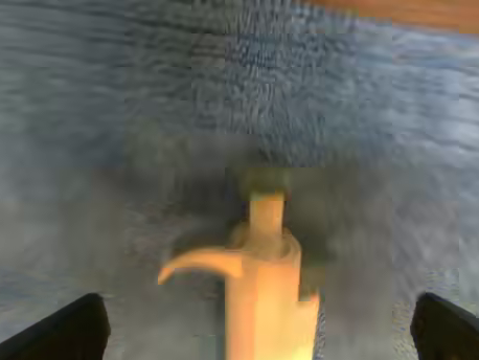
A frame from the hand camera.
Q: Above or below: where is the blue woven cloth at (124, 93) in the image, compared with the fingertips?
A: above
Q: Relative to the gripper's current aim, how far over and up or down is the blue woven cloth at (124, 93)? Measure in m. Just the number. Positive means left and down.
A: [0.045, -0.053]
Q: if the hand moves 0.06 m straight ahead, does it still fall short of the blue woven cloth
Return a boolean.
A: false
